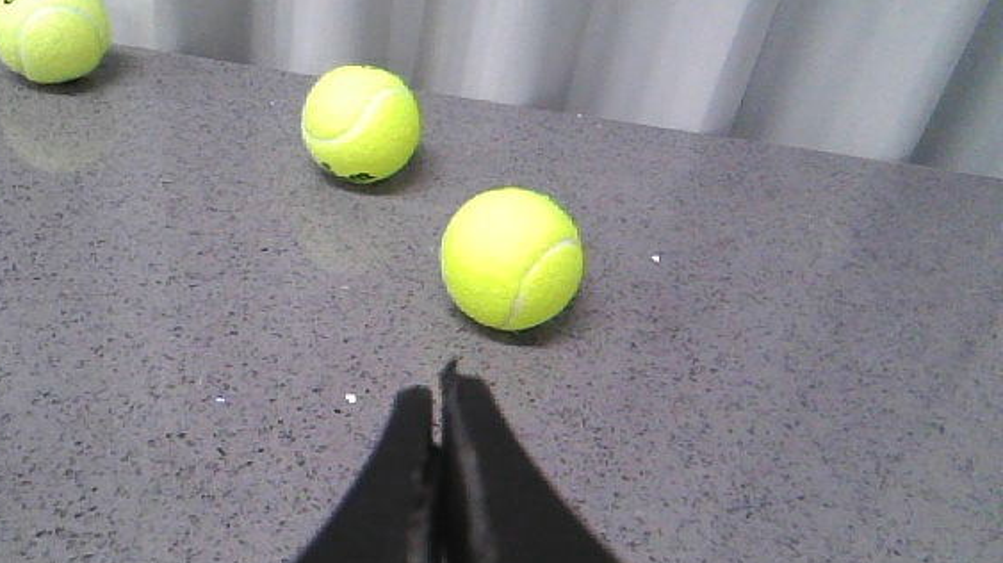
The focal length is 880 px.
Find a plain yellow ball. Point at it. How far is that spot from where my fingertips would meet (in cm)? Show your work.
Where the fingertips would meet: at (449, 448), depth ≈ 11.7 cm
Plain yellow ball: at (510, 244), depth ≈ 38.8 cm
Forward = object depth − fingertip depth = 38.8 − 11.7 = 27.1 cm
Right of the fingertips ≈ 3.4 cm
Down from the fingertips ≈ -1.5 cm
Total distance = √(forward² + right² + down²) = √(27.1² + 3.4² + (-1.5)²) = 27.4 cm
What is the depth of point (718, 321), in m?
0.452
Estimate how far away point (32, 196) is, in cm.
45.7
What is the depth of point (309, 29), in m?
0.613
